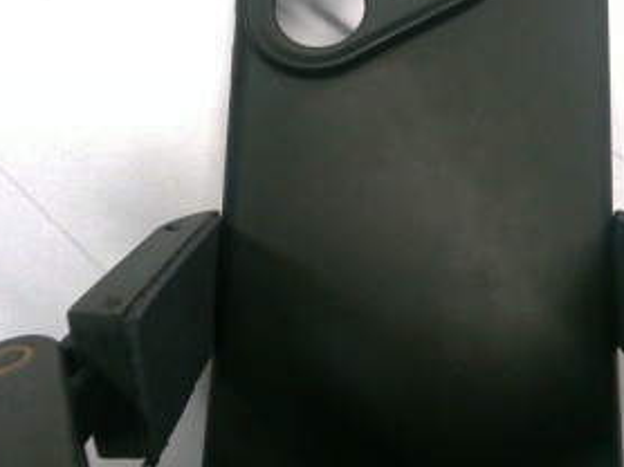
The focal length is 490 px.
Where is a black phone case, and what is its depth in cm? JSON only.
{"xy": [416, 360], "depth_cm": 8.1}
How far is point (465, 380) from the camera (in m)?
0.081
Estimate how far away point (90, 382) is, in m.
0.060
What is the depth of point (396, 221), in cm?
8.3
